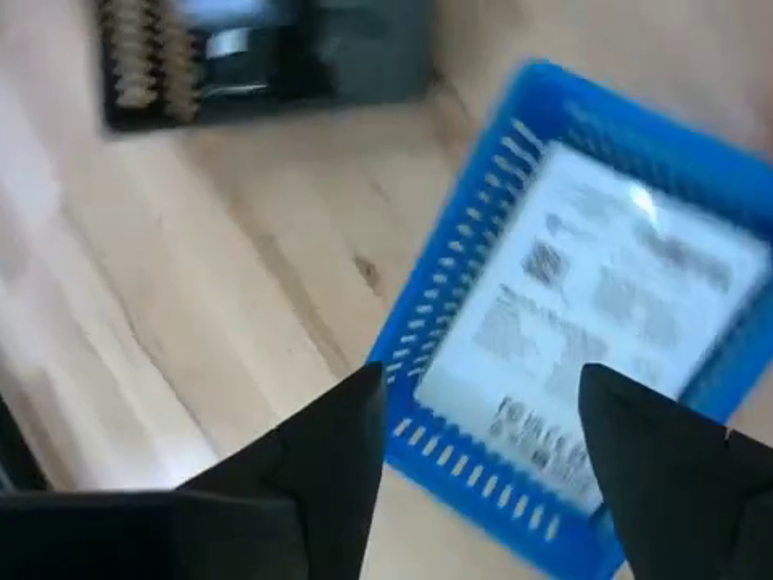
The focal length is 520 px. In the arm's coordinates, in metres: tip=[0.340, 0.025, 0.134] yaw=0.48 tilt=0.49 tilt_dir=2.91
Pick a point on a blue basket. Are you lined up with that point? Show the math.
Blue basket: pixel (625, 290)
Where the gripper would land: (559, 336)
Gap right in the image: about 0.024 m
Gap up in the image: about 0.018 m
Image right, in the arm's axes = (cos(yaw), sin(yaw)) = (cos(0.48), sin(0.48)) = (0.887, 0.462)
Image up, in the arm's axes = (-sin(yaw), cos(yaw)) = (-0.462, 0.887)
Move = gap right * image right + gap up * image up = 0.024 * (0.887, 0.462) + 0.018 * (-0.462, 0.887) = (0.013, 0.027) m
Goal = tip + move = (0.340, 0.025) + (0.013, 0.027) = (0.353, 0.052) m
Length of the move = sqrt(0.013^2 + 0.027^2) = 0.030 m
Lined up (within 0.02 m)? 0.030 >= 0.02, so no
